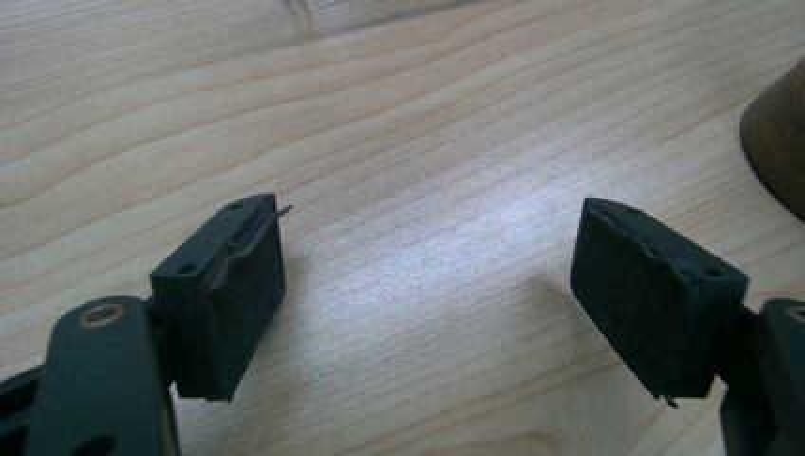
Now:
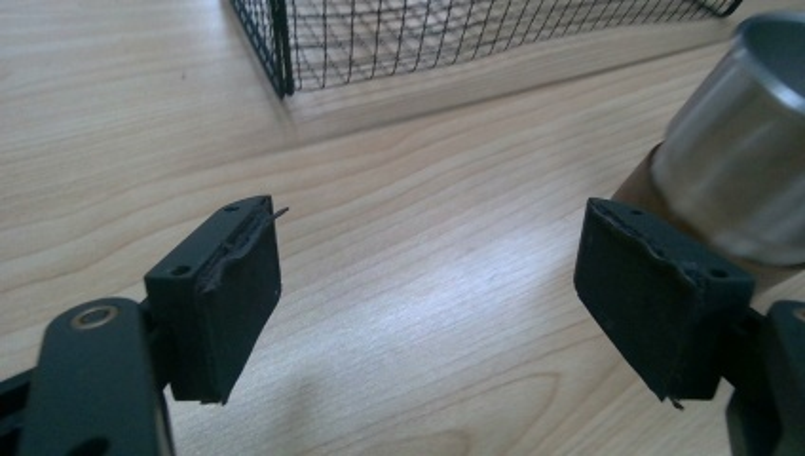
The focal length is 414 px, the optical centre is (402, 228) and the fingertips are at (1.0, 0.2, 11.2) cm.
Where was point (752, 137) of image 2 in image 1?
out of view
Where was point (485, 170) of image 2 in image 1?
[567, 70]
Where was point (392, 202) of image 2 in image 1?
[441, 112]
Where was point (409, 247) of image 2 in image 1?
[465, 175]
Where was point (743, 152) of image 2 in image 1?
out of view
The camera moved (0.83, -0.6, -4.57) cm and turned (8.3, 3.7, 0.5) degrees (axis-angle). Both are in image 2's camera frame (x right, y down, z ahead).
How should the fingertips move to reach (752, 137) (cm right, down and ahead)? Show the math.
Same point in image 1: out of view, so can't triangulate
Depth ~ 12.0 cm
Right of the camera ~ 10.3 cm
Down from the camera ~ -2.7 cm
From the fingertips = (right, down, depth) - fingertips = (10.3, -2.7, 12.0) - (1.0, 0.2, 11.2) = (9.3, -2.9, 0.8) cm
Between the fingers? no
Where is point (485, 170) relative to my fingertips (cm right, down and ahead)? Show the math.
Same point in image 1: (567, 70)
Lens distortion: small
Corrected for the turn = (567, 70) rotated by (-8.3, -3.7, -0.5) degrees = (529, 137)
Parallax in x = 529 - 485 = 44 px
Pixels from centre = 529 - 402 = 127 px
Depth = (focal length * move right - pixels from centre * move ahead) / parallax = (414 * 0.83 - 127 * (-4.57)) / 44 = (343.62 - (-580.39)) / 44 = 924.01 / 44 = 21.0 cm
Right of the camera = (x - centre x) * depth / focal length = (485 - 402) * 21.0 / 414 = 4.2 cm
Down from the camera = (y - centre y) * depth / focal length = (170 - 228) * 21.0 / 414 = -2.9 cm
From the fingertips = (right, down, depth) - fingertips = (4.2, -2.9, 21.0) - (1.0, 0.2, 11.2) = (3.2, -3.1, 9.8) cm
Between the fingers? no
